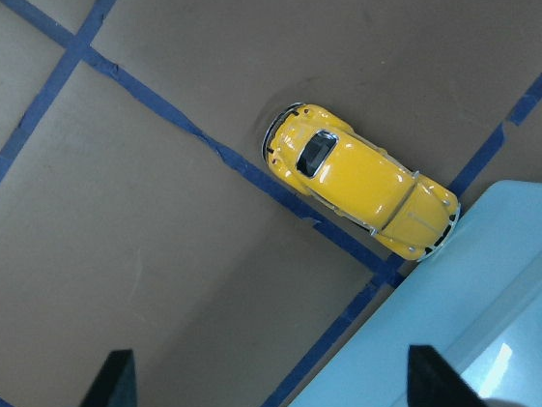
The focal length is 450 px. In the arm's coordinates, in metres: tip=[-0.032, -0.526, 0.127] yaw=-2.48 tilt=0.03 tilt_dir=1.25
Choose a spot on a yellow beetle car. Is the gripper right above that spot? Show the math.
Yellow beetle car: pixel (313, 150)
Spot straight below the gripper: (258, 258)
Gap right in the picture ≈ 0.030 m
Gap up in the picture ≈ 0.070 m
Picture right, in the arm's axes = (cos(yaw), sin(yaw)) = (cos(-2.48), sin(-2.48)) = (-0.789, -0.614)
Picture up, in the arm's axes = (-sin(yaw), cos(yaw)) = (0.614, -0.789)
Move = gap right × picture right + gap up × picture up = 0.030 × (-0.789, -0.614) + 0.070 × (0.614, -0.789) = (0.019, -0.074) m
New position = tip + move = (-0.032, -0.526) + (0.019, -0.074) = (-0.013, -0.600) m
Distance to move = √(0.019² + (-0.074)²) = 0.076 m
Lined up (within 0.02 m)? 0.076 ≥ 0.02, so no
